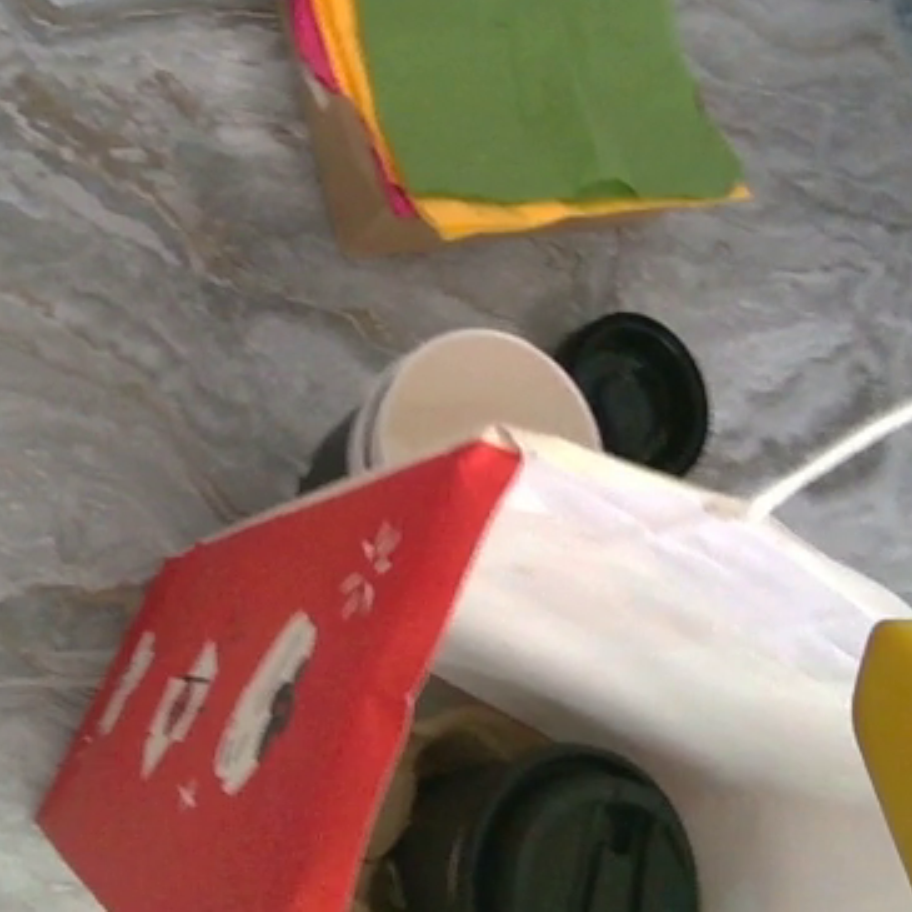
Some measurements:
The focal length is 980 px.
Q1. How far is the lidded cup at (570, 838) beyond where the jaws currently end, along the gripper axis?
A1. 5.5 inches

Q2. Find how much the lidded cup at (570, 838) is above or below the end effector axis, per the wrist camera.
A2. down by 8.3 inches

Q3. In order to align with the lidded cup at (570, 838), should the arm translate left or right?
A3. right

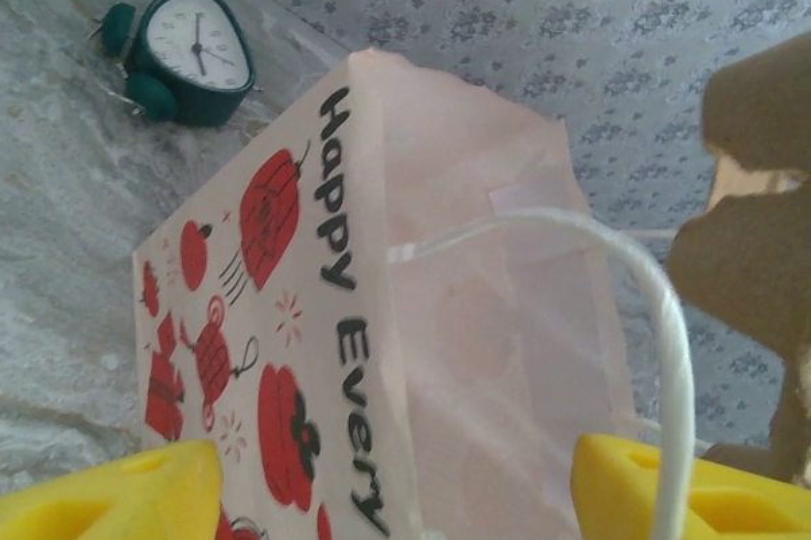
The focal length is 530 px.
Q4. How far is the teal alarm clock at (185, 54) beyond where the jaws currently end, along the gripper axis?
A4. 13.0 inches

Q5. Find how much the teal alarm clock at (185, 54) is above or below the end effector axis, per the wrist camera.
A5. up by 1.9 inches

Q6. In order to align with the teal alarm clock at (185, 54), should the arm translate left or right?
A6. left

